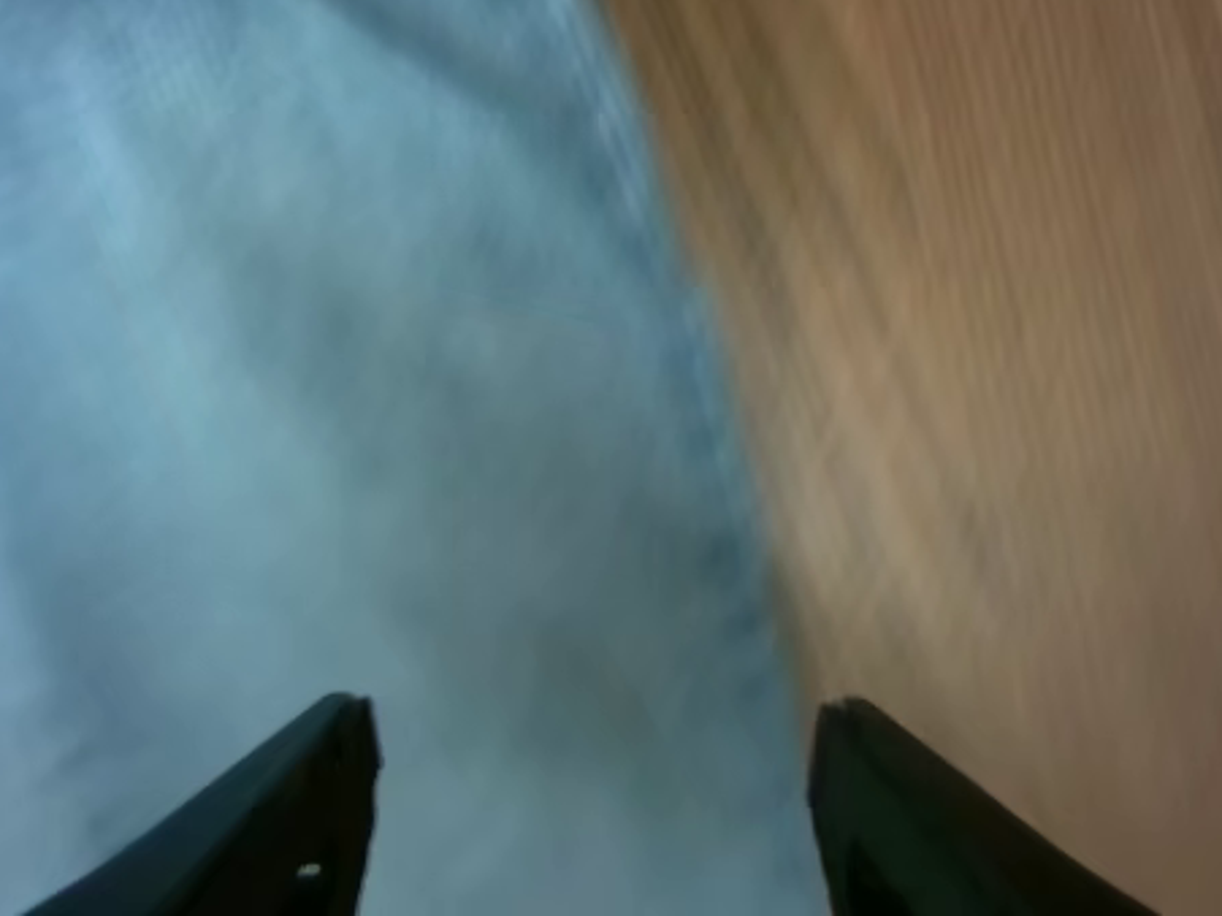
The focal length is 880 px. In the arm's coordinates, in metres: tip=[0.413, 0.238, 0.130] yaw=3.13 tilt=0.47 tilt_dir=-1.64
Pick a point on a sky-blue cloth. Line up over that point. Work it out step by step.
Sky-blue cloth: at (234, 432)
Going straight down, the gripper lands at: (578, 576)
Error right in the picture ≈ -0.092 m
Error up in the picture ≈ 0.037 m
Picture right, in the arm's axes = (cos(yaw), sin(yaw)) = (cos(3.13), sin(3.13)) = (-1.000, 0.012)
Picture up, in the arm's axes = (-sin(yaw), cos(yaw)) = (-0.012, -1.000)
Move = error right × picture right + error up × picture up = -0.092 × (-1.000, 0.012) + 0.037 × (-0.012, -1.000) = (0.092, -0.038) m
Goal = tip + move = (0.413, 0.238) + (0.092, -0.038) = (0.505, 0.200) m
Length of the move = √(0.092² + (-0.038)²) = 0.100 m
Lined up before moving (within 0.02 m)? 0.100 ≥ 0.02, so no
